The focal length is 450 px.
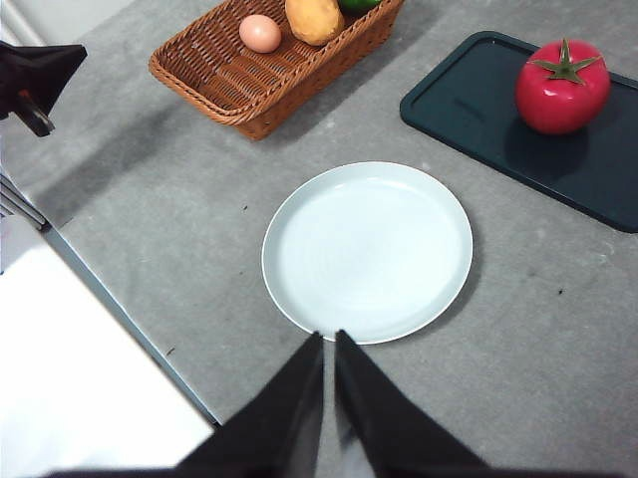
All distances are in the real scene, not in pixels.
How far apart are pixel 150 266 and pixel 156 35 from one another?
407mm

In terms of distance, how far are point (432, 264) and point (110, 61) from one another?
56.8cm

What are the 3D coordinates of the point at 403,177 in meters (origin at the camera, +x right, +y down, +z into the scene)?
(0.073, -0.058, 0.431)

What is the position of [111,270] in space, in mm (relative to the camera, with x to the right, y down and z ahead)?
(-218, 33, 457)

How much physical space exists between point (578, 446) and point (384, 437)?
297 millimetres

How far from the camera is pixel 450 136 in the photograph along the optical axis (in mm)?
449

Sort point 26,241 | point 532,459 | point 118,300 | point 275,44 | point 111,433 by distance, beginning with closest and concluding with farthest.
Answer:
point 532,459
point 111,433
point 118,300
point 26,241
point 275,44

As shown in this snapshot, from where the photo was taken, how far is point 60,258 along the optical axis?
1.583 feet

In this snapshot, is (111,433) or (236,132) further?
(236,132)

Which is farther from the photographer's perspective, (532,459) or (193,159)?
(193,159)

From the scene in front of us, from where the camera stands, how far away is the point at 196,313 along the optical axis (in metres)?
0.411

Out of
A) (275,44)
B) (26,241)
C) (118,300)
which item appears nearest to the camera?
(118,300)

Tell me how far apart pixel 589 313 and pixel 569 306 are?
14 millimetres

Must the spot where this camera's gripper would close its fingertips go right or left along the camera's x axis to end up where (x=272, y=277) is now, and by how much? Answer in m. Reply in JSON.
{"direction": "left", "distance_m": 0.049}

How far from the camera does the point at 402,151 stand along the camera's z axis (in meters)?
0.463

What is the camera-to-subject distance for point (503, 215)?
15.80 inches

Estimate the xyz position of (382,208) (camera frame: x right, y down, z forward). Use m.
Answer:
(0.053, -0.028, 0.426)

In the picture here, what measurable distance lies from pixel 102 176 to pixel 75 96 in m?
0.183

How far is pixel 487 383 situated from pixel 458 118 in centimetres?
26.9

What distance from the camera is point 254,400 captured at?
8.5 cm

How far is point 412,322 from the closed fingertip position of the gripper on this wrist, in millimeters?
246

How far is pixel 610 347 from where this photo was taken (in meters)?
0.328

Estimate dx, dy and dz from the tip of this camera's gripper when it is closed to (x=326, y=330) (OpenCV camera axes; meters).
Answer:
(-0.001, 0.046, 0.245)

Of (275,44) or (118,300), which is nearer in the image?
(118,300)

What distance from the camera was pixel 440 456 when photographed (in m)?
0.068

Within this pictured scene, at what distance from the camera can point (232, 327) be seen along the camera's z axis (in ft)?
1.301

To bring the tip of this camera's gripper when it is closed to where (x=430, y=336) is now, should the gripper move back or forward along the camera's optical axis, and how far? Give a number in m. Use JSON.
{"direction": "forward", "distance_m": 0.235}
